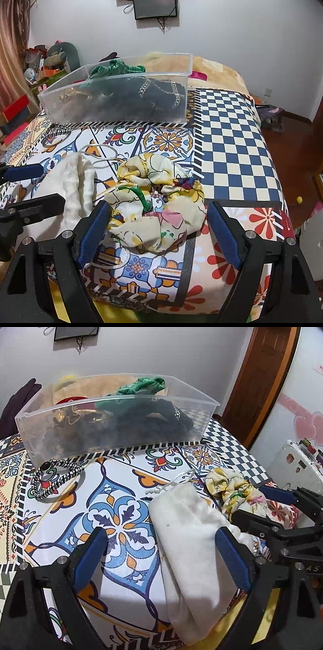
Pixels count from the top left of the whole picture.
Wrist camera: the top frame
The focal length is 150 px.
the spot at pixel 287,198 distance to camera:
0.770 meters
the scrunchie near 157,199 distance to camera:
0.133 meters
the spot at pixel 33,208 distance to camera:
0.078 meters
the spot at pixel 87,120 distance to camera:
0.226 meters
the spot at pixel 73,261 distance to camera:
0.051 meters
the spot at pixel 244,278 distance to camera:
0.042 meters
